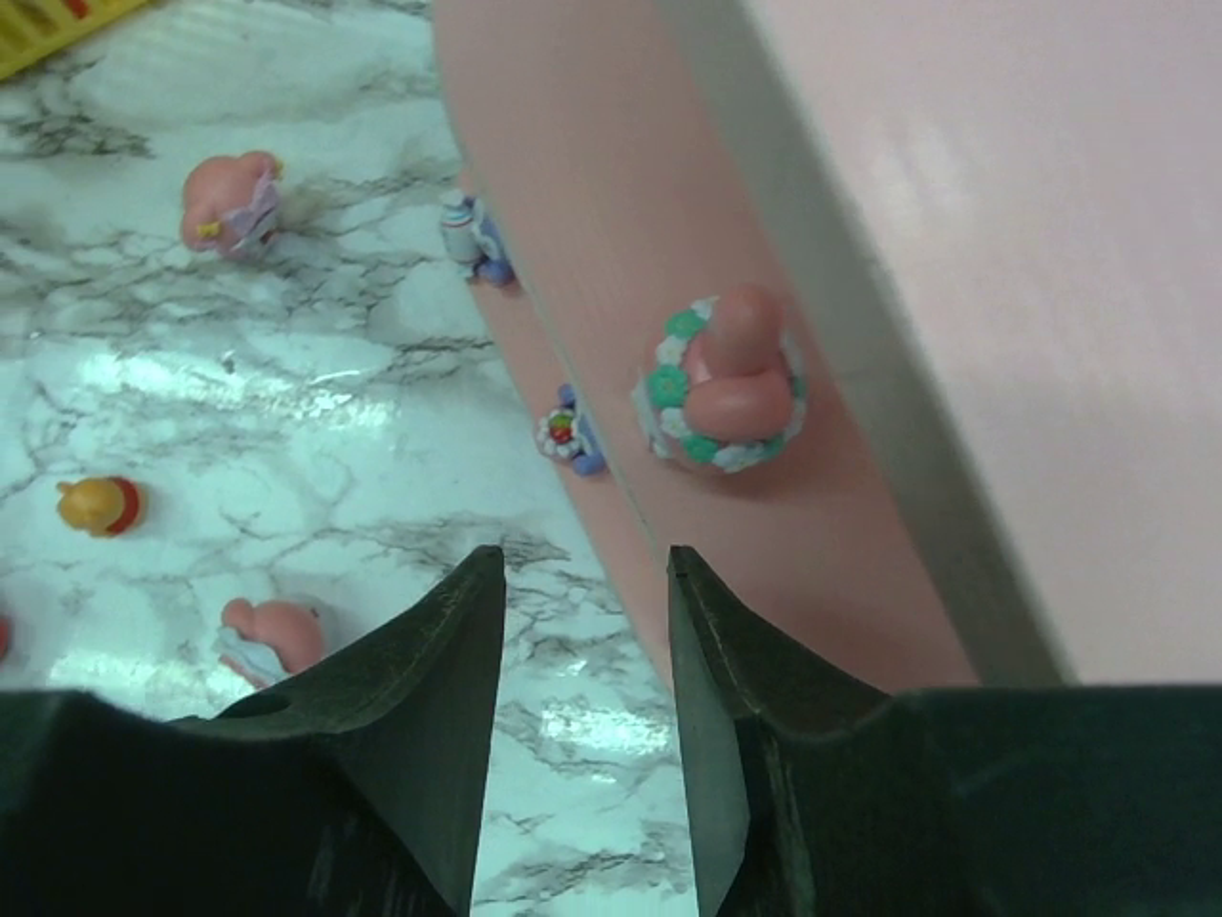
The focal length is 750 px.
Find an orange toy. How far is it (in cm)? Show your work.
Location: (104, 507)
Edge pixels: (101, 478), (101, 535)
Span in pixels = 535 - 478 = 57 px
Real span ~ 2.8 cm
Distance from the camera = focal length * real span / span in pixels = 750 * 2.8 / 57 = 36.8 cm
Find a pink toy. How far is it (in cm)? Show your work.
Location: (231, 199)
Edge pixels: (227, 257), (234, 157)
Span in pixels = sqrt((234 - 227)**2 + (257 - 157)**2) = 100 px
Real span ~ 4.7 cm
Distance from the camera = focal length * real span / span in pixels = 750 * 4.7 / 100 = 35.2 cm
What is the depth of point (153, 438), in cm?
38.8
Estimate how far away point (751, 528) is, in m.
0.23
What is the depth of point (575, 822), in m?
0.41
